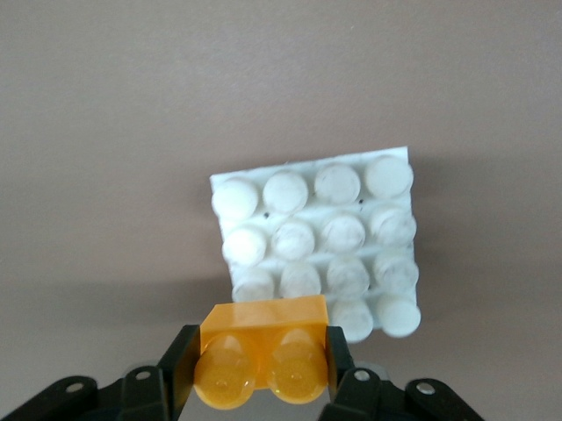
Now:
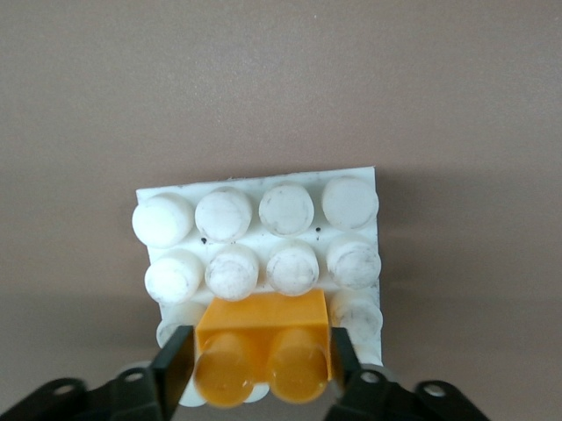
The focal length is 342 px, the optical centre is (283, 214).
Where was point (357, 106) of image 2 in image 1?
[390, 98]
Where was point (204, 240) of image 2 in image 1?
[266, 215]
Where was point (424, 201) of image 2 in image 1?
[449, 174]
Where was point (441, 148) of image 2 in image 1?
[461, 129]
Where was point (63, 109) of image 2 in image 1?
[152, 116]
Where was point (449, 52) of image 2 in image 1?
[465, 48]
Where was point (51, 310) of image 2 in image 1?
[144, 280]
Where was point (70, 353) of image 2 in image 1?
[160, 314]
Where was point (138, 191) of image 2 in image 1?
[211, 177]
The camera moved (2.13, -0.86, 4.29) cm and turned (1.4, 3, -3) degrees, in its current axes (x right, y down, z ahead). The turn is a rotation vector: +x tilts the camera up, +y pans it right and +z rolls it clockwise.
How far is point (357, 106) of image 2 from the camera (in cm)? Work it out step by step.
In image 1: (390, 98)
Lens distortion: small
Corrected for the turn = (390, 98) rotated by (-1.4, -3, 3) degrees = (375, 114)
Disparity in x = 375 - 357 = 18 px
Pixels from centre = 375 - 283 = 92 px
Depth = (focal length * move right - pixels from centre * move ahead) / disparity = (342 * 2.13 - 92 * 4.29) / 18 = (728.46 - 394.68) / 18 = 333.78 / 18 = 18.5 cm
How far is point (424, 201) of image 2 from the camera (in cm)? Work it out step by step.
In image 1: (449, 174)
Lens distortion: small
Corrected for the turn = (449, 174) rotated by (-1.4, -3, 3) degrees = (429, 191)
Disparity in y = 191 - 201 = -10 px
Pixels from centre = 191 - 214 = -23 px
Depth = (focal length * move down - pixels from centre * move ahead) / disparity = (342 * (-0.86) - (-23) * 4.29) / (-10) = (-294.12 - (-98.67)) / (-10) = -195.45 / (-10) = 19.5 cm
